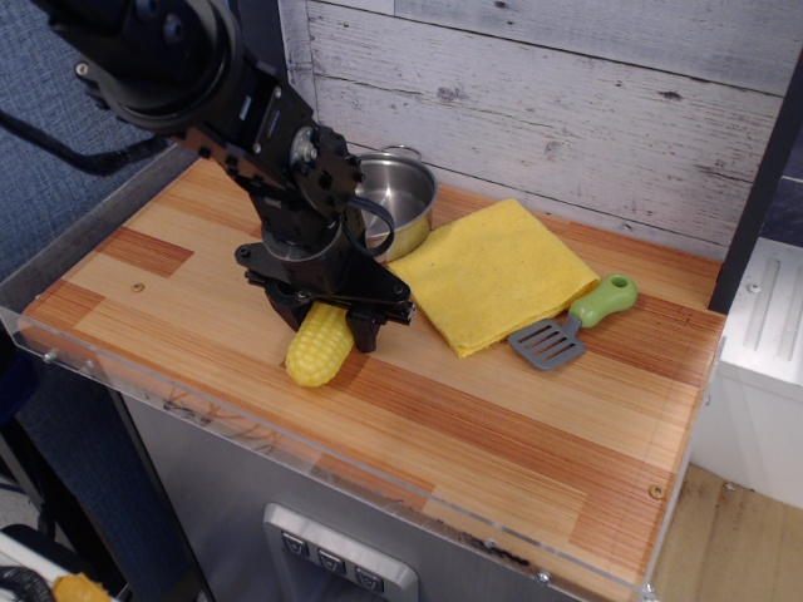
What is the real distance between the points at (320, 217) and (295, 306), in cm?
10.1
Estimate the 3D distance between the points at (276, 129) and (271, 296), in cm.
16.0
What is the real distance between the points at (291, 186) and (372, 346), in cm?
15.7
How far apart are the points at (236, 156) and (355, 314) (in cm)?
15.9
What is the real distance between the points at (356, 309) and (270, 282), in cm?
5.4
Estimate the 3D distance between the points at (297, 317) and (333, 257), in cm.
7.9
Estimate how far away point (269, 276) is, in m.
0.428
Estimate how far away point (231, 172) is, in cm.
29.8
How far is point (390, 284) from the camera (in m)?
0.405
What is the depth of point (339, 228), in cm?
37.1
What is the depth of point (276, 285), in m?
0.429
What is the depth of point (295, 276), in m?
0.402
